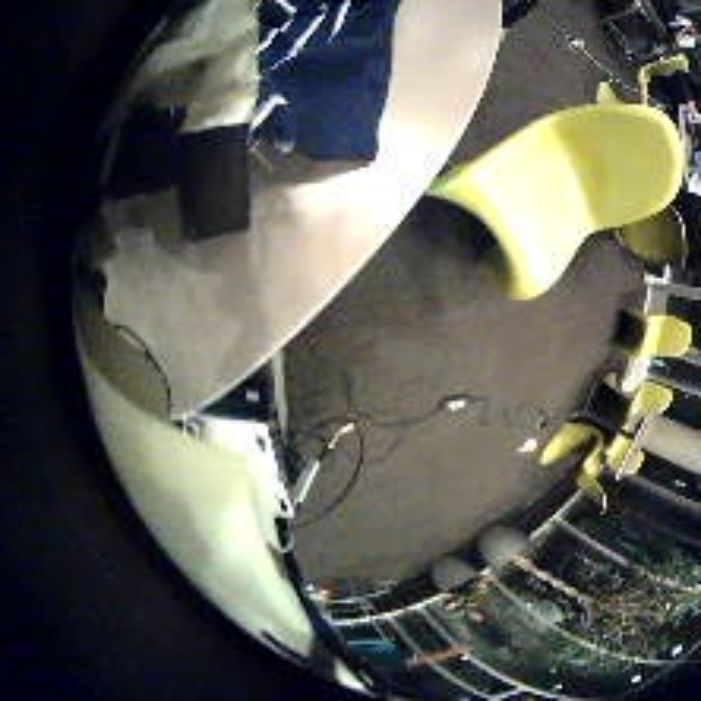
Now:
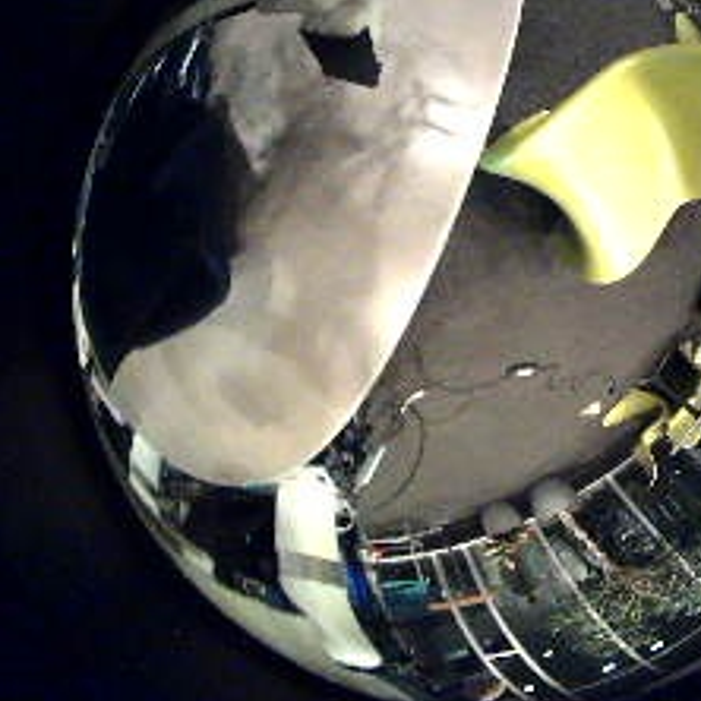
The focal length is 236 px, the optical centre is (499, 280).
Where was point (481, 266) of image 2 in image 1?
[411, 292]
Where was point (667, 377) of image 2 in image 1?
[597, 408]
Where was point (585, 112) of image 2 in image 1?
[513, 153]
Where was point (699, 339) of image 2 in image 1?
[622, 369]
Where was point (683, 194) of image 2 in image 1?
[590, 222]
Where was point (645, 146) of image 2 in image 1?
[558, 185]
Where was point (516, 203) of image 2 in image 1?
[449, 235]
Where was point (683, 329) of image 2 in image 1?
[605, 363]
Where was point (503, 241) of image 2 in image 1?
[436, 268]
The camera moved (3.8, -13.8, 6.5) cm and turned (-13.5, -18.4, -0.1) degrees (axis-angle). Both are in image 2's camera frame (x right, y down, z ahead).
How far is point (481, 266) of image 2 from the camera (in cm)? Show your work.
Match in image 1: (411, 292)
Lens distortion: small
Without the rotation = (411, 292) rotated by (13.5, 18.4, 0.1) degrees = (490, 236)
Parallax in y = 236 − 266 = -30 px
Pixels from centre = 236 − 280 = -44 px
Depth = (focal length × move down − pixels from centre × move ahead) / parallax = (236 × (-13.8) − (-44) × 6.5) / (-30) = (-3256.8 − (-286)) / (-30) = -2970.8 / (-30) = 99.0 cm
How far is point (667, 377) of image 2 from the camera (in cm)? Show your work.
Match in image 1: (597, 408)
Lens distortion: too large to triangulate
Estimated depth ≈ 221.5 cm
